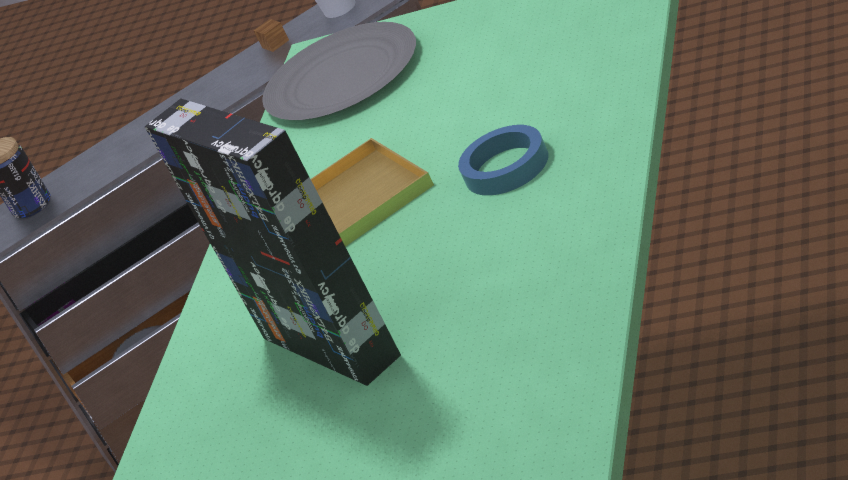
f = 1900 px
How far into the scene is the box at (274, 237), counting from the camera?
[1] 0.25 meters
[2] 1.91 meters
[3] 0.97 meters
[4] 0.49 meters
2
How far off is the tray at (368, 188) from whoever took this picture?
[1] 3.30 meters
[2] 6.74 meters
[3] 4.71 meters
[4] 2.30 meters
4
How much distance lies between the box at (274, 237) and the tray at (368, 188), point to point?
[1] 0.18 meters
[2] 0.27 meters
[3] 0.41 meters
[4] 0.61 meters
3
